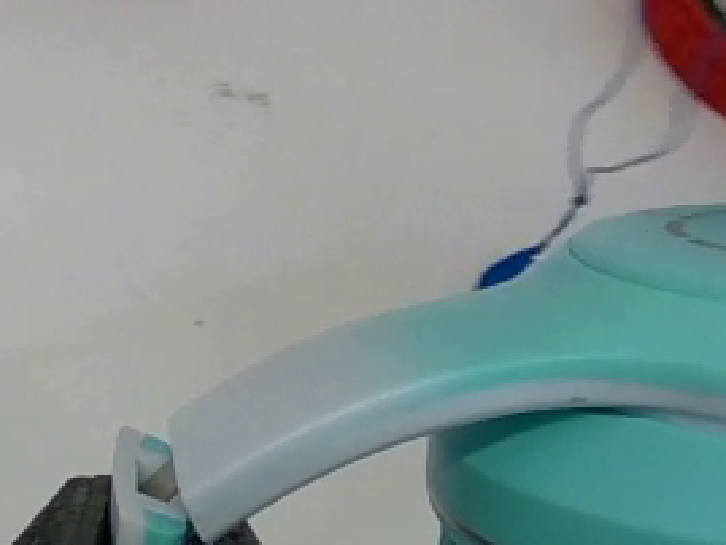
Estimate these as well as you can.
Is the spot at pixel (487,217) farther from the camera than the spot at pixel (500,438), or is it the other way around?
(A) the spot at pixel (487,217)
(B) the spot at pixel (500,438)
A
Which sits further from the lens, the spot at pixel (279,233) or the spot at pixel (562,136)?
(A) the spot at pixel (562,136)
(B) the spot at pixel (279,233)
A
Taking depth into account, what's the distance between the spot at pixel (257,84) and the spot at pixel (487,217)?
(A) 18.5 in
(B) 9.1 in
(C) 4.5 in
C
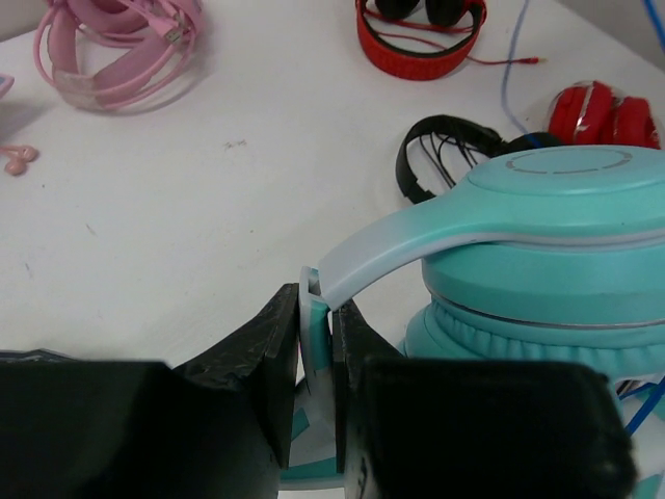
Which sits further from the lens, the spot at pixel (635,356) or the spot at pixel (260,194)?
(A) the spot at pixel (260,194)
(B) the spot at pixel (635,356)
A
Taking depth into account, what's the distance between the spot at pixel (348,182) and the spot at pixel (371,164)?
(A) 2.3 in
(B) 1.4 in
B
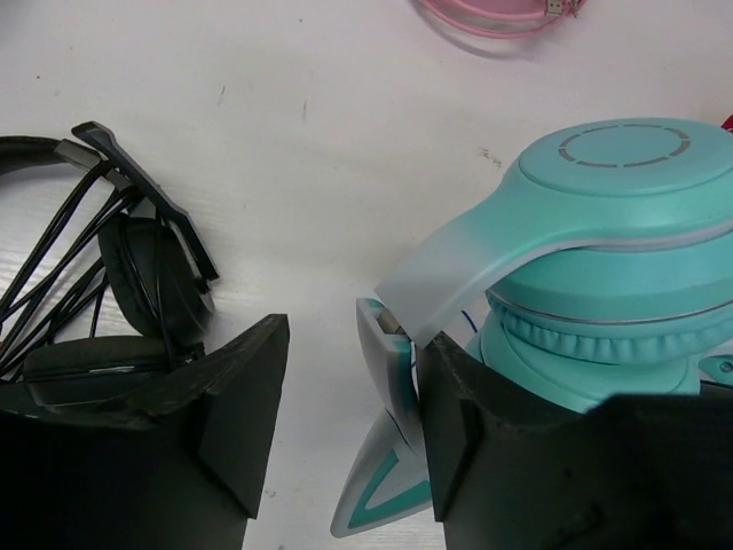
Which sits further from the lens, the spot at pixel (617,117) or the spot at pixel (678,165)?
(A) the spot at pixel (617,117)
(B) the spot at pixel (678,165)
A
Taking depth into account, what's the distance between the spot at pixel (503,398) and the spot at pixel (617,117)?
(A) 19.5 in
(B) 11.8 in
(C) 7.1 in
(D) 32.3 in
A
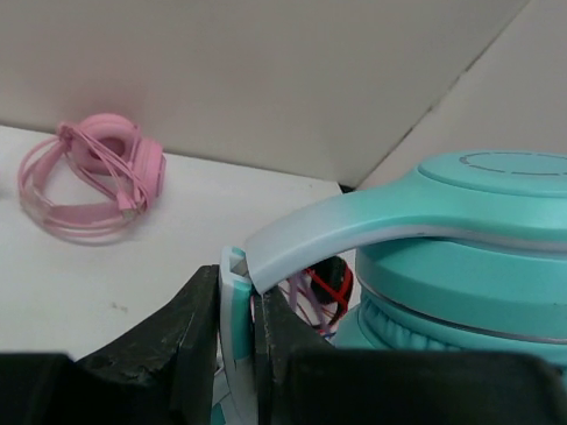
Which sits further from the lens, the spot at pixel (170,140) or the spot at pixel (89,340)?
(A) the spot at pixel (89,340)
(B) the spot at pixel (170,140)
B
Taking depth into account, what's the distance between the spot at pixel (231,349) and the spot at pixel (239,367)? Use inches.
0.2 in.
